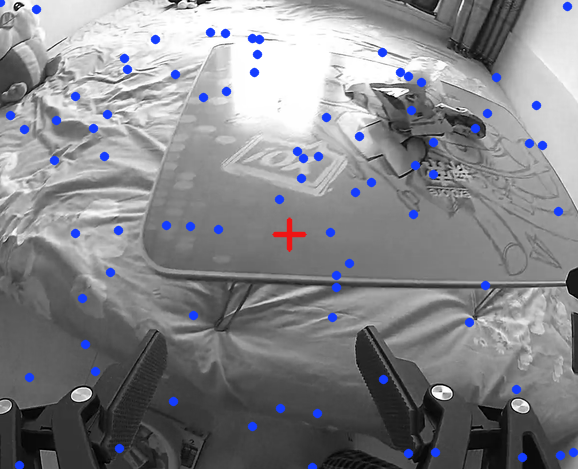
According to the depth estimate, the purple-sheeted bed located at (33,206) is 42.8 cm from the camera.
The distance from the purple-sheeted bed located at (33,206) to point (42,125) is 32.0 cm.
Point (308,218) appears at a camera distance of 20.7 cm.
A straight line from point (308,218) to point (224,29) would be 117.7 cm long.
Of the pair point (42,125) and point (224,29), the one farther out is point (224,29).
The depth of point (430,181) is 25.4 cm.
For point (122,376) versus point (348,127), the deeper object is point (348,127).
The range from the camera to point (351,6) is 136.7 cm.
